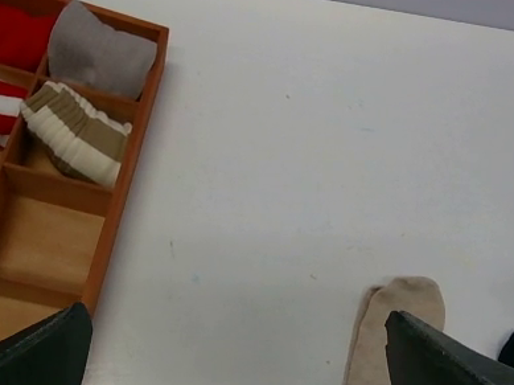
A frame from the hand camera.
Would the wooden tray at (8,241) get closer to the centre if the camera's view shifted right? no
Suppose a robot must pull the wooden tray at (8,241), not push it, so it lines up with the image centre. Which side of the wooden tray at (8,241) should the gripper hold, right or left? right
